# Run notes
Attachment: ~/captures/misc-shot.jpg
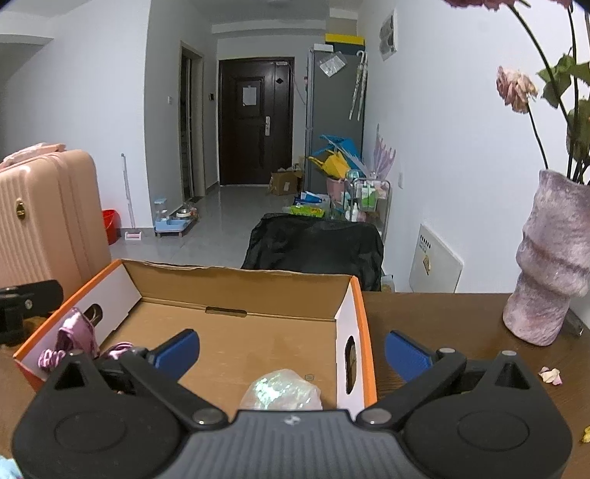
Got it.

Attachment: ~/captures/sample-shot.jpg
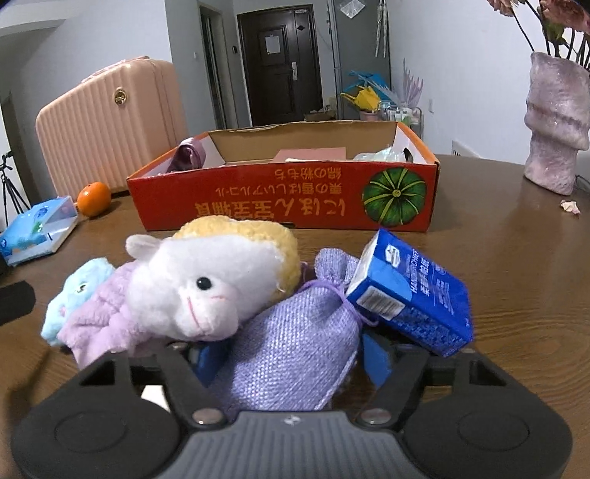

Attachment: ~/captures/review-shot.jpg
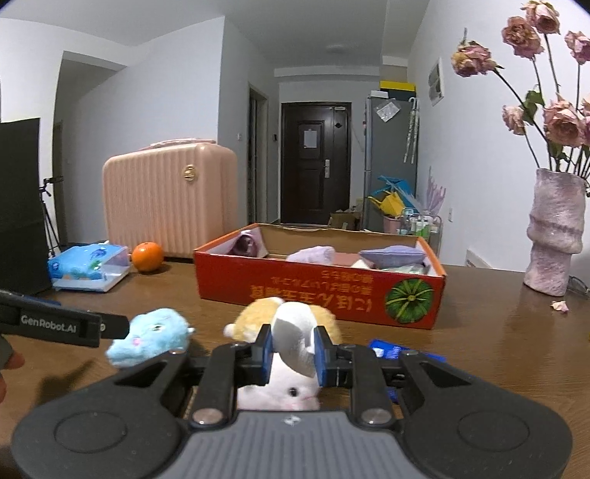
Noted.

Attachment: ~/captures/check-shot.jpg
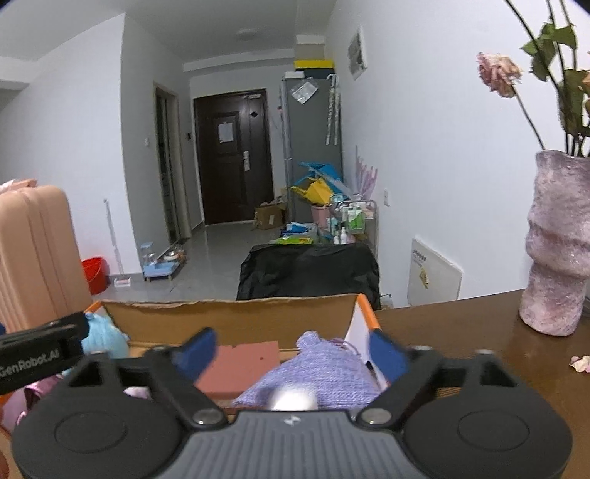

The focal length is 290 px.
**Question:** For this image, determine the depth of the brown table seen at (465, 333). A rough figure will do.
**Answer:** 1 foot

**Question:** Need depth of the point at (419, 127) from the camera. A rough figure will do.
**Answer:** 4 feet

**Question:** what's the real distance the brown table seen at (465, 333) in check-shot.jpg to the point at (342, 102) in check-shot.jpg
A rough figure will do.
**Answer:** 8 feet

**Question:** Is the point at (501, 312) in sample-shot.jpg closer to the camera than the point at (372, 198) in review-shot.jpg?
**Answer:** Yep

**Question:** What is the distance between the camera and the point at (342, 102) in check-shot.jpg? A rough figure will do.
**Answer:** 8 feet

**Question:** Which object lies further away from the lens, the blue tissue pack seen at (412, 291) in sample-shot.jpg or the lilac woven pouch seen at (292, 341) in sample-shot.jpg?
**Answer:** The blue tissue pack

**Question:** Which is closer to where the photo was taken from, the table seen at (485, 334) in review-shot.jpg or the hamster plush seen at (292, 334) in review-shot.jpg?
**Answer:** The hamster plush

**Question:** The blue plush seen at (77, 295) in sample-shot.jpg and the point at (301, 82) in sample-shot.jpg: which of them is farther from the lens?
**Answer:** The point at (301, 82) in sample-shot.jpg

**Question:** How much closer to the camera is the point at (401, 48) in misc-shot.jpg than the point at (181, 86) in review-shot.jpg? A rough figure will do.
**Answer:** 4 feet

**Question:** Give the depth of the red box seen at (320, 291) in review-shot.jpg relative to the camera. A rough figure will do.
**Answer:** 1 foot

